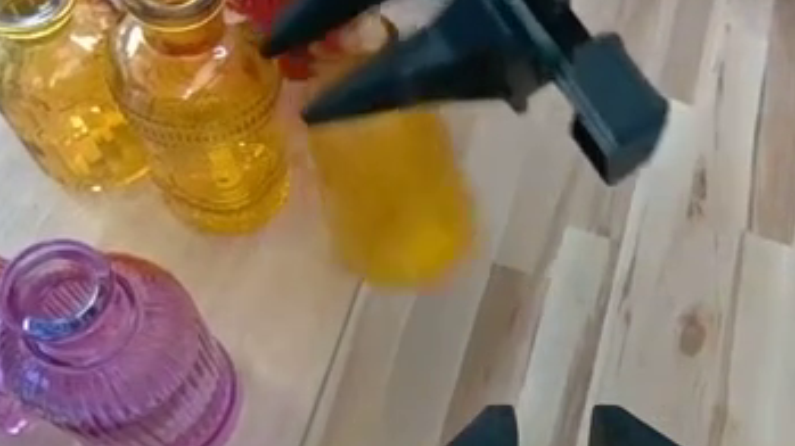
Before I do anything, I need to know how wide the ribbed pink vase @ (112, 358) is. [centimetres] It measures about 5.8 cm.
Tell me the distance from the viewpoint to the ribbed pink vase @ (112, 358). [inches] Roughly 8.7 in.
